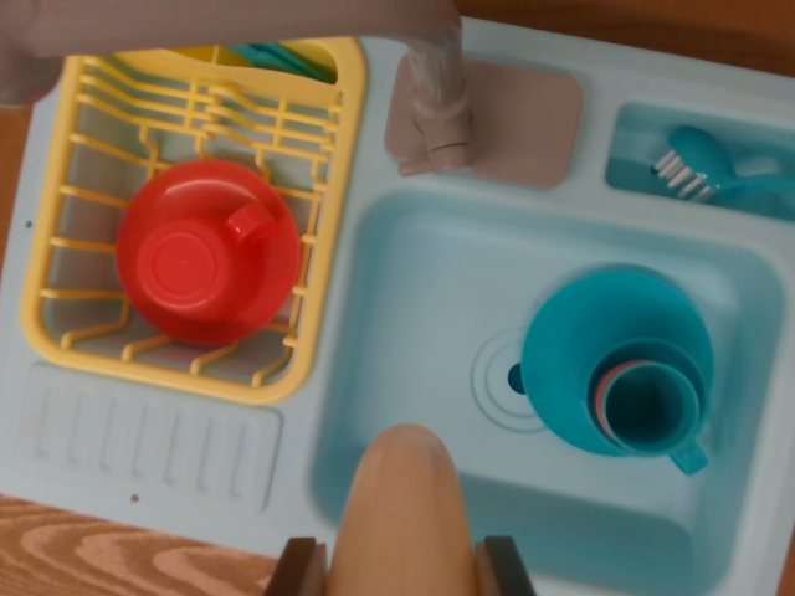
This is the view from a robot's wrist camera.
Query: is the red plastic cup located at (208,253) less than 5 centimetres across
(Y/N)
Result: N.
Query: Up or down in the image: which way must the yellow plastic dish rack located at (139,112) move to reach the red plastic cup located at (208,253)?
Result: Down.
